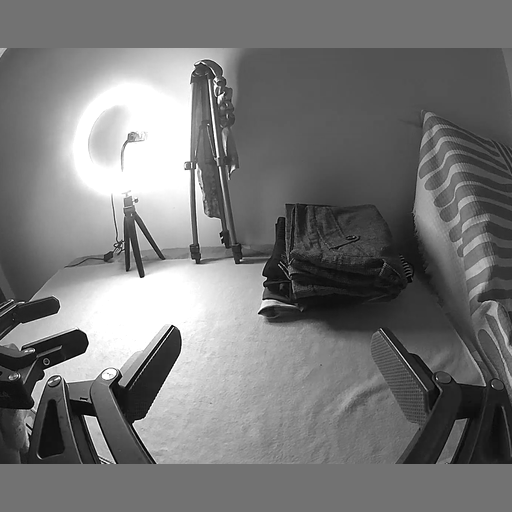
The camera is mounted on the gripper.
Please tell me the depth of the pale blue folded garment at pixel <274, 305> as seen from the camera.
About 375 mm.
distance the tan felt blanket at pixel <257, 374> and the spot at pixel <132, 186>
About 503 mm.
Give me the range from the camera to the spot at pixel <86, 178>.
About 439 mm.
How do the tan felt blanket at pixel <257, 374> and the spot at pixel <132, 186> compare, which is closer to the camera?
The tan felt blanket at pixel <257, 374>.
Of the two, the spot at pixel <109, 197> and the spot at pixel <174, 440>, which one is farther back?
The spot at pixel <109, 197>.
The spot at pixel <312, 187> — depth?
About 568 mm.
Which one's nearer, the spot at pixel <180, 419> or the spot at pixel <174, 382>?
The spot at pixel <180, 419>.
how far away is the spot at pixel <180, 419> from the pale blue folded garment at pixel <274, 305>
About 235 mm.
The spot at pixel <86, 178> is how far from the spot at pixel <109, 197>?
About 181 mm.
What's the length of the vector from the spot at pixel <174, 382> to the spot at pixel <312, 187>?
About 531 mm.
